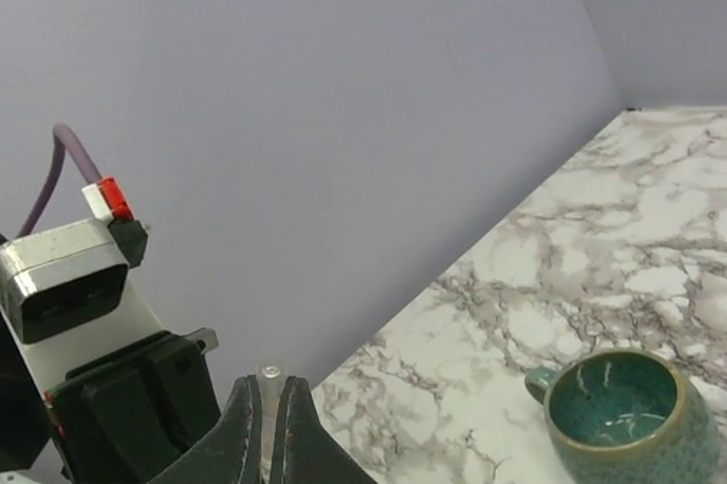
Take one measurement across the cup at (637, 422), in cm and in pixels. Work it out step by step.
Actual span ≈ 9.7 cm
Endpoints: (560, 457), (698, 395)
Span in the image = √((698 - 560)² + (457 - 395)²) = 151 px
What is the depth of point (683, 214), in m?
0.586
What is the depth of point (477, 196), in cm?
79.4
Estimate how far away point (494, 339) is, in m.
0.629
